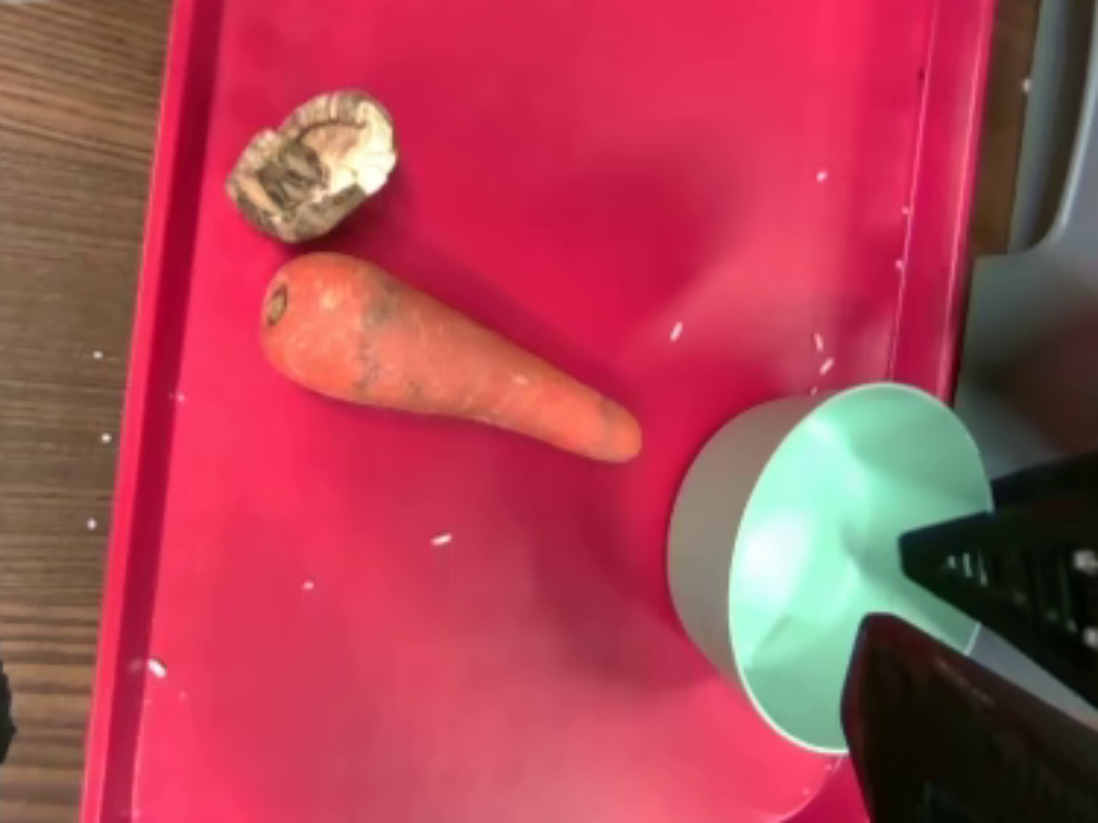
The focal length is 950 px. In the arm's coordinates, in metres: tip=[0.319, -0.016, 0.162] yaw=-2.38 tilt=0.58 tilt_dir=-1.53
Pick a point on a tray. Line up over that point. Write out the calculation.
Tray: pixel (648, 4)
Where the gripper would land: (164, 436)
Error right in the picture ≈ 0.155 m
Error up in the picture ≈ 0.134 m
Picture right, in the arm's axes = (cos(yaw), sin(yaw)) = (cos(-2.38), sin(-2.38)) = (-0.724, -0.690)
Picture up, in the arm's axes = (-sin(yaw), cos(yaw)) = (0.690, -0.724)
Move = error right * picture right + error up * picture up = 0.155 * (-0.724, -0.690) + 0.134 * (0.690, -0.724) = (-0.020, -0.204) m
Target = tip + move = (0.319, -0.016) + (-0.020, -0.204) = (0.299, -0.220) m
Distance to move = sqrt((-0.020)^2 + (-0.204)^2) = 0.205 m
Lined up already (within 0.02 m)? 0.205 >= 0.02, so no
